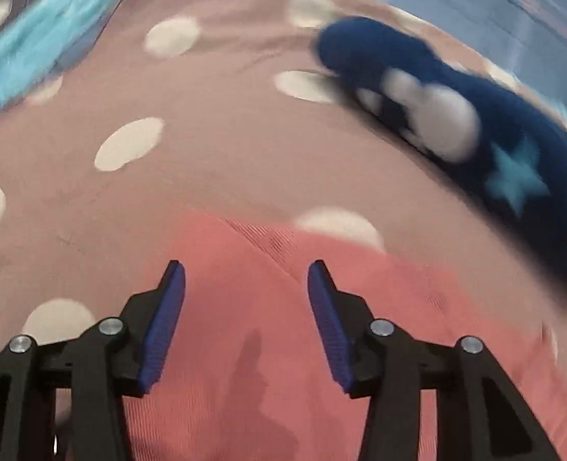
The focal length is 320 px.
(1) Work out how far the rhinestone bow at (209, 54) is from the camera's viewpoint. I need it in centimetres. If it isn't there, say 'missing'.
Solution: missing
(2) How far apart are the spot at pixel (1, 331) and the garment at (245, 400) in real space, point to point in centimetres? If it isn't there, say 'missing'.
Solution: Around 19.1 centimetres.
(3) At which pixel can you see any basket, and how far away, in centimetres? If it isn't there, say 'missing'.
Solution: missing
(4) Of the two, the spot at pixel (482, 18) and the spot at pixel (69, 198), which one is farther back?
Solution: The spot at pixel (482, 18).
